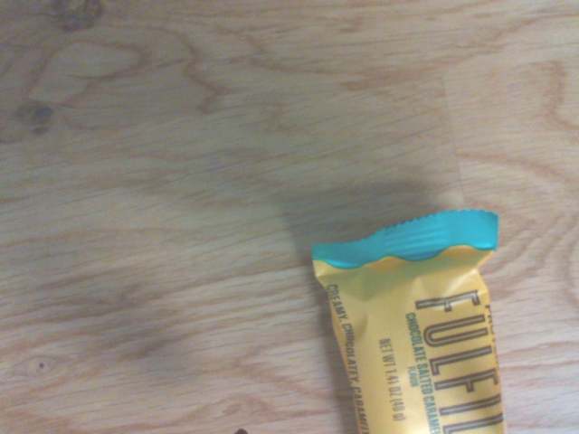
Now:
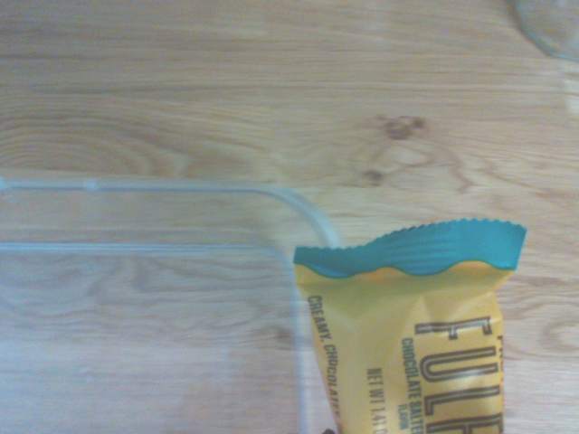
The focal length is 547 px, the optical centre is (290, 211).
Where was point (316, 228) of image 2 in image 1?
out of view
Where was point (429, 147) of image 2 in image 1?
[132, 37]
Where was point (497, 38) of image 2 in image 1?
out of view
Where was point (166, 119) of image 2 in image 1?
out of view
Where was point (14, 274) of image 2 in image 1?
out of view
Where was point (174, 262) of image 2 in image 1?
out of view
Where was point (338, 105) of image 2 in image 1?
out of view
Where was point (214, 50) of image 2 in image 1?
out of view
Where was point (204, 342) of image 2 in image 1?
out of view
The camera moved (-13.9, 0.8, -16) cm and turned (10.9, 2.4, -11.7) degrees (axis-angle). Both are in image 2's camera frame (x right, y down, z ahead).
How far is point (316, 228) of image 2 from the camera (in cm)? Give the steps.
In image 1: out of view, so can't triangulate
Depth by eye ≈ 33.1 cm
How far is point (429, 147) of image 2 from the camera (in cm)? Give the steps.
In image 1: (132, 37)
Lens distortion: small
With the camera's turn undone = (132, 37) rotated by (-10.9, -2.4, 11.7) degrees = (142, 115)
Parallax in x = 142 - 429 = -287 px
Pixels from centre = 142 - 290 = -148 px
Depth = (focal length * move right - pixels from centre * move ahead) / parallax = (547 * (-13.9) - (-148) * (-16)) / (-287) = (-7603.3 - 2368) / (-287) = -9971.3 / (-287) = 34.7 cm
